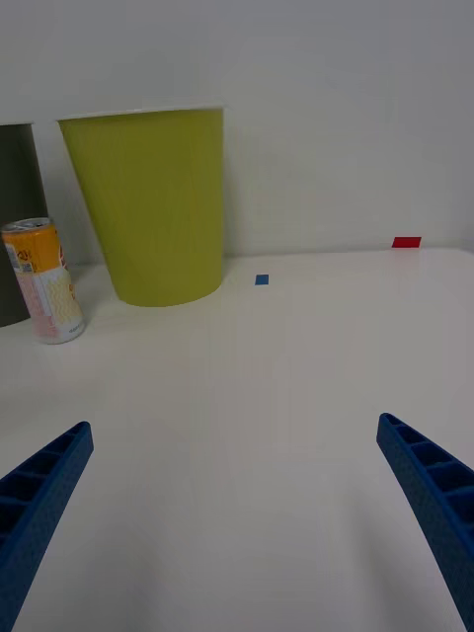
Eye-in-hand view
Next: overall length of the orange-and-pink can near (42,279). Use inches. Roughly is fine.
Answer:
6 inches
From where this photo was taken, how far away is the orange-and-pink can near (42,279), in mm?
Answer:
409 millimetres
